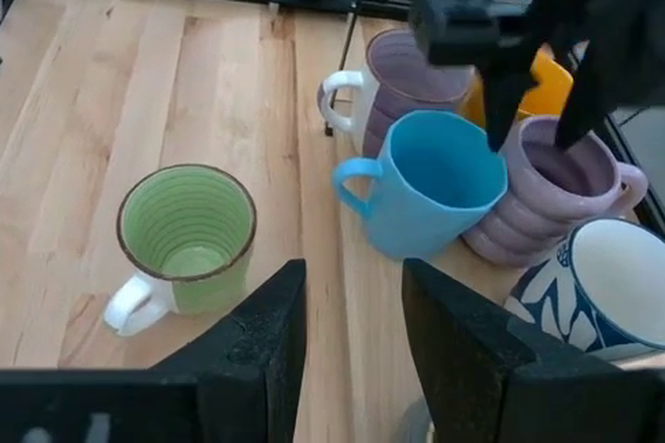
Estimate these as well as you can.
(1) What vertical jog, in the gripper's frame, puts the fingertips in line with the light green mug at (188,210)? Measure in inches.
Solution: 2.8 inches down.
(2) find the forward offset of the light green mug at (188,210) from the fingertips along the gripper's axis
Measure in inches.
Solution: 8.5 inches.
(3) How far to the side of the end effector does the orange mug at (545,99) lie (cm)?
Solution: 18.9 centimeters to the right.
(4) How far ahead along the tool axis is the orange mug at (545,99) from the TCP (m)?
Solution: 0.297 meters.
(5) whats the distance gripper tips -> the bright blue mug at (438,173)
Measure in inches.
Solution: 10.2 inches.
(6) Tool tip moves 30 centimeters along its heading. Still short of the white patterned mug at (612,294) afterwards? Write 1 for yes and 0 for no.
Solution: 0
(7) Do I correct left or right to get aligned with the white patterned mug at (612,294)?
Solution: Right.
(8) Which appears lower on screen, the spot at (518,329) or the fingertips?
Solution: The spot at (518,329).
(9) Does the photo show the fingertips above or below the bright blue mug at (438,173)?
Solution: Below.
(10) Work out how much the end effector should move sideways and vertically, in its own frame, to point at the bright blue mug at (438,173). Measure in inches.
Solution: 3.3 inches to the right and 1.9 inches down.
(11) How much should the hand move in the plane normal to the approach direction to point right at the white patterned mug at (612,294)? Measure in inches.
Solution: 6.4 inches to the right and 3.5 inches down.
